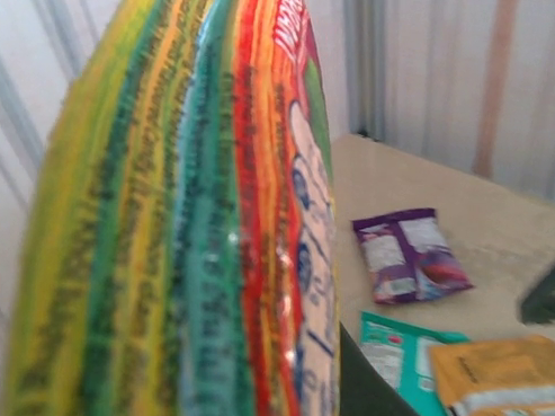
[request] Would choosing the teal packet near [394, 345] be an error if the request was for whichever of the teal packet near [394, 345] and the yellow packet near [517, 379] is further right in the image?
[reply] yes
[request] If you crop this photo a little at a time from the bottom edge, which of the purple packet near [412, 264] or the teal packet near [394, 345] gets cut off first?
[reply] the teal packet
[request] Treating the image as a 2D array with row 0 at the bottom, is the purple packet near [412, 264] in a lower-numbered row than the teal packet near [394, 345]?
[reply] no
[request] Suppose a calibration error shifted a marker from the yellow packet near [517, 379] to the teal packet near [394, 345]. In which direction is the shift, left or right?
[reply] left
